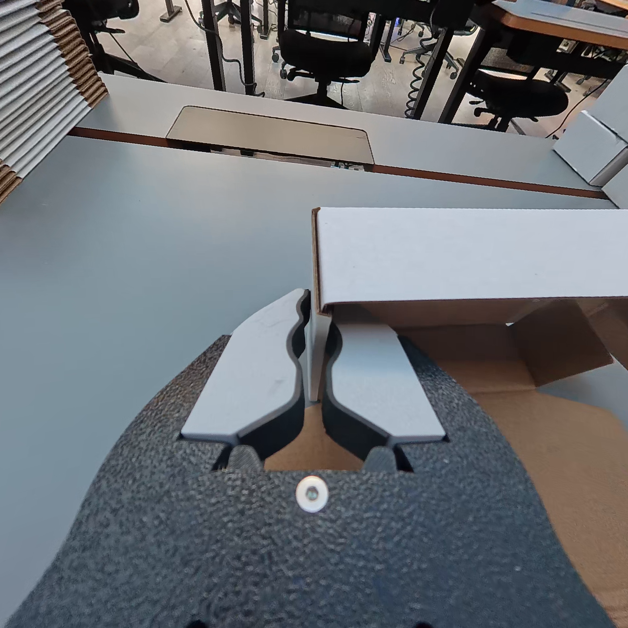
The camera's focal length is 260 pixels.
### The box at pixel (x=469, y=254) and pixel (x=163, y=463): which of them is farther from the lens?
The box at pixel (x=469, y=254).

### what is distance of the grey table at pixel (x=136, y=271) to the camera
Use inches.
8.0 inches.

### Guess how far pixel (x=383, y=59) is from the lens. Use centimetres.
308.0 centimetres.

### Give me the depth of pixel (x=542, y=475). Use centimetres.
15.9 centimetres.

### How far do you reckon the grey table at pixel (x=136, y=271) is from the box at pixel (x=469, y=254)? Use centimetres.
22.1 centimetres.

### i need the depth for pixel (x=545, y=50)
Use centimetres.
119.8 centimetres.

